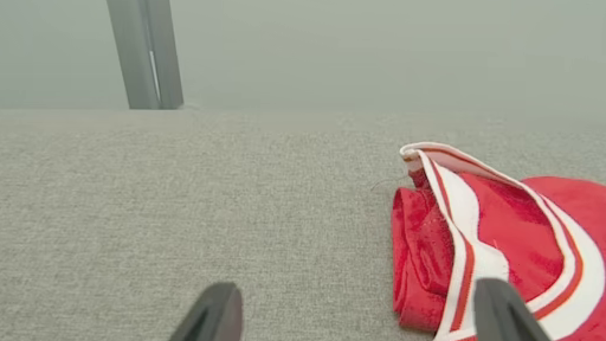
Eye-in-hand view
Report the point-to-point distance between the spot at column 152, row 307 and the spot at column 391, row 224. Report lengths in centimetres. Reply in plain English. Looks like 13.1 cm.
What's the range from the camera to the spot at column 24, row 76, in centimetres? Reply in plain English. Roughly 79.3 cm from the viewpoint.
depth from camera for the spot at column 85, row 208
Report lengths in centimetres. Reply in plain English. 32.1 cm.
